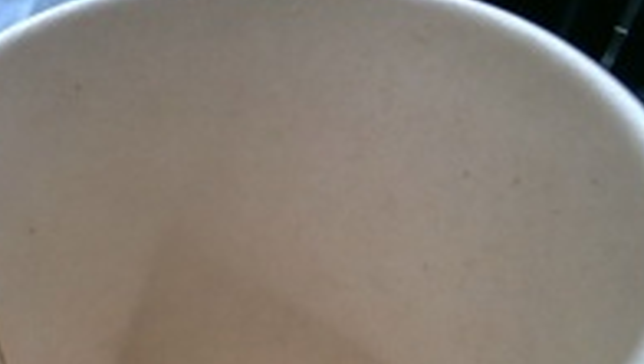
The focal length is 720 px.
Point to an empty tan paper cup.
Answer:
[267,277]

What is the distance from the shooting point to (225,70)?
10.0cm

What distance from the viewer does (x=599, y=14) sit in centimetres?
211.3

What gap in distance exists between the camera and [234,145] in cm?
10.8

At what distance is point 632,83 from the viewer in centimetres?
219.0

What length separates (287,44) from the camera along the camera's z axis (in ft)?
0.33

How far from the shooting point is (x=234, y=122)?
10.5 cm
